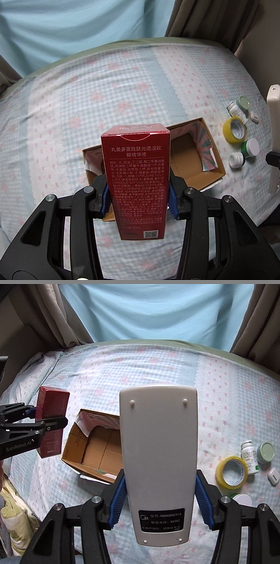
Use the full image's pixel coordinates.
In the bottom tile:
Prompt: I'm about to grab the white remote seen at (159,464). How wide is it?
Response: 53 millimeters

Prompt: So how far is the pill bottle seen at (249,459) from the white remote seen at (159,464)?
Response: 368 millimeters

Prompt: Report the depth value at the tape roll seen at (231,472).
Response: 363 millimeters

Prompt: In this picture, how far from the camera is the white-lidded jar seen at (242,500)?
Response: 296 millimeters

